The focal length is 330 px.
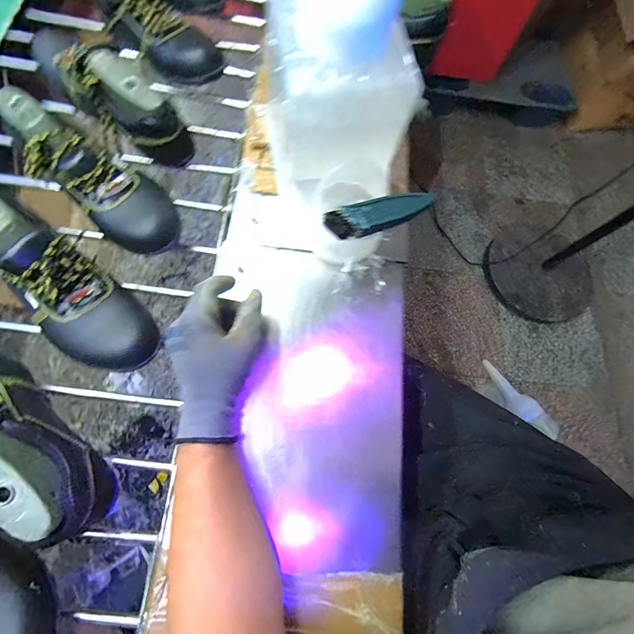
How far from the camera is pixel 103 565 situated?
20.30 inches

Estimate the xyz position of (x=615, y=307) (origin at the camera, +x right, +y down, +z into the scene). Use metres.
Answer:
(1.043, -0.032, 1.157)

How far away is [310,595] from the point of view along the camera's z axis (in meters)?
0.316

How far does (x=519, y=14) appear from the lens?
1.143 metres

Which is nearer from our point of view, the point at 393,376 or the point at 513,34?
the point at 393,376

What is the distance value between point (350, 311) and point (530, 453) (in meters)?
0.304

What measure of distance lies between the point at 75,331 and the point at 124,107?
29.1cm

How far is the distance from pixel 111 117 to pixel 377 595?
0.644 m

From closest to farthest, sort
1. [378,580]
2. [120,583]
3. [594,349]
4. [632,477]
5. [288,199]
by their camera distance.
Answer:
[378,580]
[288,199]
[120,583]
[632,477]
[594,349]

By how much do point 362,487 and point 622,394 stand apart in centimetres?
123.4

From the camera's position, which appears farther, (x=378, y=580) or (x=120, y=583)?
(x=120, y=583)

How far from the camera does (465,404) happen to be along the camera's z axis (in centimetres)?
52.0

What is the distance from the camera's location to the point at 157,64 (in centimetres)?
51.6

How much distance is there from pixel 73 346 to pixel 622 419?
148.4 centimetres

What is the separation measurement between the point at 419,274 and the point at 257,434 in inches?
39.85

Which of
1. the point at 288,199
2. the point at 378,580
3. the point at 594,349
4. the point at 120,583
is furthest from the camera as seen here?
the point at 594,349

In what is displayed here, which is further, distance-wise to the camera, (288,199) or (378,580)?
(288,199)

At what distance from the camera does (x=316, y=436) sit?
366mm

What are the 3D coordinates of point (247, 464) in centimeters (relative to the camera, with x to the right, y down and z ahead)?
(-7.2, 15.4, 34.5)

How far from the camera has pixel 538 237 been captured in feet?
4.042

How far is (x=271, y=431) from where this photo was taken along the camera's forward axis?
1.175 ft

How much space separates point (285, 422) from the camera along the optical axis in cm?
36.4

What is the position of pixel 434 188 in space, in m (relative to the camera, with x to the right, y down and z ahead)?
(0.460, -0.506, 1.299)
